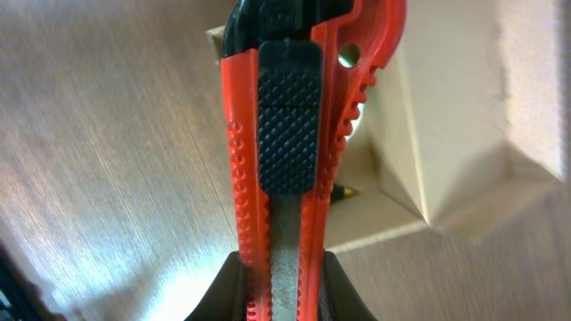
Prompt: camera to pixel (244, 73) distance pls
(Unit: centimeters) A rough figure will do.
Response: around 6 cm

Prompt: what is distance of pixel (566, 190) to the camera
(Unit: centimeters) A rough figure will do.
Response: around 36 cm

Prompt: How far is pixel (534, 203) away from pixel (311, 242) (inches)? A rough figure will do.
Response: around 17 in

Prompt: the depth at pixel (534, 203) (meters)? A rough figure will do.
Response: around 0.36 m

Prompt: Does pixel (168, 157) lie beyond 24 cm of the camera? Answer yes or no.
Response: yes

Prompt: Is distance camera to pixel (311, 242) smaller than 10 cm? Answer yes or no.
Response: yes

